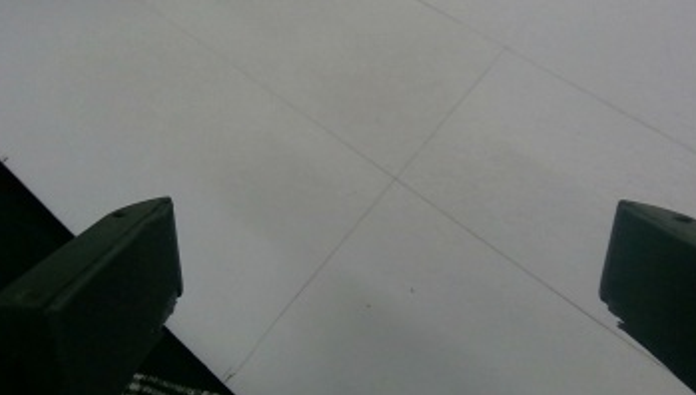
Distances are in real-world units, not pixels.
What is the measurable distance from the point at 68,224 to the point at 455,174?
176mm

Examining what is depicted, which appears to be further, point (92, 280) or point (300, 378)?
point (300, 378)

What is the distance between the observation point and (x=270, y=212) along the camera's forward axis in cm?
19.3

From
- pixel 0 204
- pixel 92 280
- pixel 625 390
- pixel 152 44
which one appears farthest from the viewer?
pixel 152 44

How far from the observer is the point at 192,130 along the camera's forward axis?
0.689 ft

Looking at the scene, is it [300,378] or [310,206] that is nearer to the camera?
[300,378]

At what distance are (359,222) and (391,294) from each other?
0.110 feet

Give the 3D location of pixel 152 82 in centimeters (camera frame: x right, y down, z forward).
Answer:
(-10.1, -5.9, 22.1)

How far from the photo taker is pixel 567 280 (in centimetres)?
17.6

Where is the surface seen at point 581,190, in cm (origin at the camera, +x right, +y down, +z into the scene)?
(10.3, -0.3, 19.0)

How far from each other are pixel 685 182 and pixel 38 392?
0.23 metres

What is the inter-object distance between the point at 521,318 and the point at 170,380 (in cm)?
14.0

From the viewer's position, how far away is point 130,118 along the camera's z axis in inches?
8.43

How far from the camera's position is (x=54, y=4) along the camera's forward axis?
24.4 centimetres

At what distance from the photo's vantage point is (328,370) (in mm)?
169

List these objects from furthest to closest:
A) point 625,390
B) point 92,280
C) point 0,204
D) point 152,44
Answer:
point 152,44 → point 0,204 → point 625,390 → point 92,280

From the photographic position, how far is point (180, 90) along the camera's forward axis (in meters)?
0.22

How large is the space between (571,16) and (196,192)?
209 millimetres

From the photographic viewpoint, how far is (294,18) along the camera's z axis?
0.23 metres

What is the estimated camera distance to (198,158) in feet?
0.67

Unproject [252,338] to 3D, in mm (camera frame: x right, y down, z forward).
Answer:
(-38, 56, 174)

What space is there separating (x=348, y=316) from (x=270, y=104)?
0.354 ft

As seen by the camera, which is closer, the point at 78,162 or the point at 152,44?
the point at 78,162
